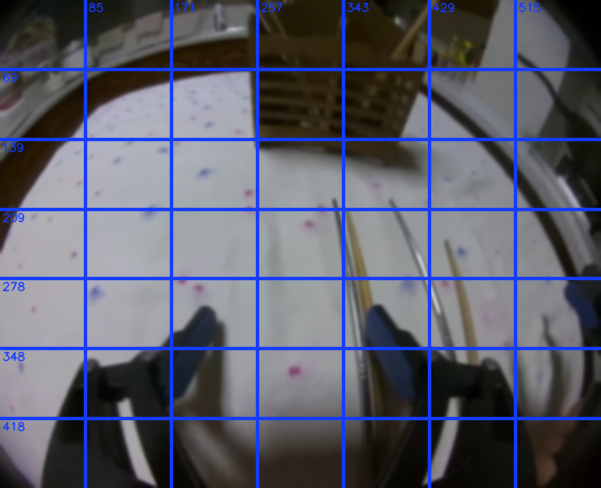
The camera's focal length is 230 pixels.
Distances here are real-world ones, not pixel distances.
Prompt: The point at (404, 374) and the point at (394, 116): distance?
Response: 7.9 inches

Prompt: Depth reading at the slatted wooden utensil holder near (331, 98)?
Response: 6.5 inches

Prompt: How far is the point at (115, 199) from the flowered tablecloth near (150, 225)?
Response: 2.5 inches

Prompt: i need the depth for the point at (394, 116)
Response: 6.7 inches

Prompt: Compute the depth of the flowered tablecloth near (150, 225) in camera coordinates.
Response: 6.1 inches

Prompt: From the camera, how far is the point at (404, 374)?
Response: 2.7 inches

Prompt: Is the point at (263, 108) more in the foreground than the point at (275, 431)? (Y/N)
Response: N

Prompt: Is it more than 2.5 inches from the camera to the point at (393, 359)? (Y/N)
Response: Y

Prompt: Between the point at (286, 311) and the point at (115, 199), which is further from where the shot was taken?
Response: the point at (115, 199)

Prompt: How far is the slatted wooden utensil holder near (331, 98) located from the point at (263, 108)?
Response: 2.4 inches

